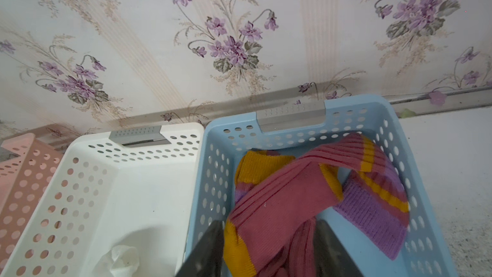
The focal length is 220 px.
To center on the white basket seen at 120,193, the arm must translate left.
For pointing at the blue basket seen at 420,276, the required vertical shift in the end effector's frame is down.
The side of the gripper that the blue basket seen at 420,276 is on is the right.
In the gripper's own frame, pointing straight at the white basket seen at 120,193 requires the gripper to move down.
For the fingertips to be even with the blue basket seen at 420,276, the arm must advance 5 cm.
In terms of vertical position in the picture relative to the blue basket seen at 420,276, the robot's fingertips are further up.
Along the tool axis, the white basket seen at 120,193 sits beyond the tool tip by 18 cm.
